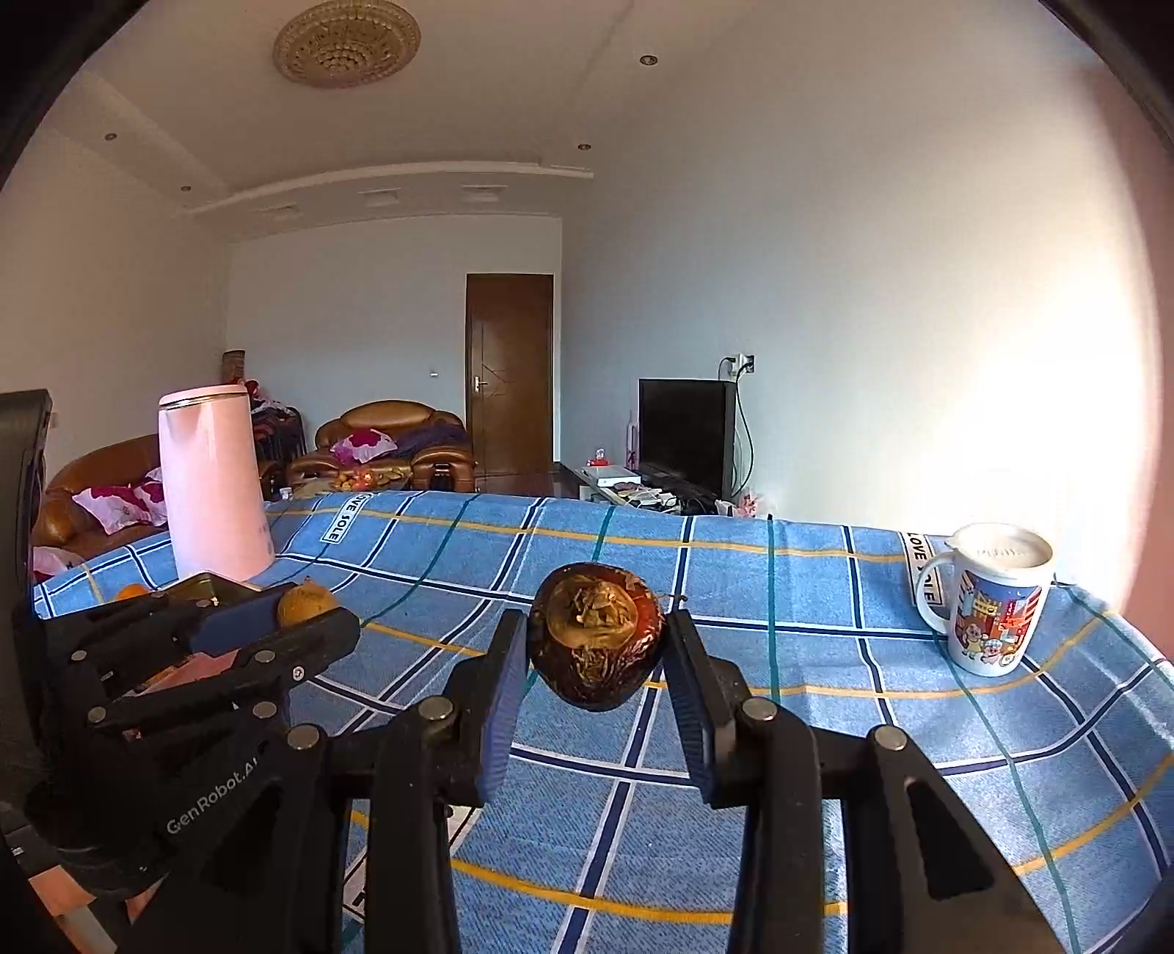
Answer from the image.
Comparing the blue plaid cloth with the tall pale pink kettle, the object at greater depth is the tall pale pink kettle.
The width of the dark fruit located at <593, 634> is 3.5 cm.
